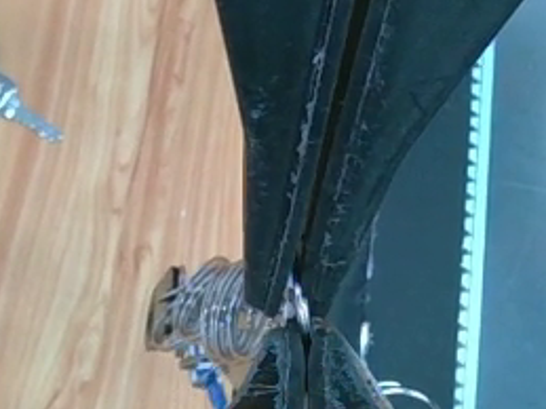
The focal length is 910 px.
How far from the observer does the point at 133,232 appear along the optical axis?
0.482 metres

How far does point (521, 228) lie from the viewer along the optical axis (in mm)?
528

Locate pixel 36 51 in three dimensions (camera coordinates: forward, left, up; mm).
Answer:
(502, 127, 82)

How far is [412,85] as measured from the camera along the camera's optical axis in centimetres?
11.1

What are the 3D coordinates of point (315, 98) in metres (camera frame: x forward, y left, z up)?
(0.114, -0.005, 0.013)

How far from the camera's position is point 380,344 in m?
0.487

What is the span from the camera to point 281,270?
0.139 metres

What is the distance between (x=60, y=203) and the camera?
47.8 cm

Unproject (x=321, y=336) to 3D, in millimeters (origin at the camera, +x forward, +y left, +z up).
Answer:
(143, -8, -21)

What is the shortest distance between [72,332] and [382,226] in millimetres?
176

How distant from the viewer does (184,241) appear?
1.594 feet

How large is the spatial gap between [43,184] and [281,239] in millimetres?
367

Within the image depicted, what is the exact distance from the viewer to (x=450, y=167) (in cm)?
53.0

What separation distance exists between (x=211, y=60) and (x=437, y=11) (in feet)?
1.404

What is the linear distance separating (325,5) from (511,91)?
0.475 meters

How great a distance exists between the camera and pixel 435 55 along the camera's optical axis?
0.107 m
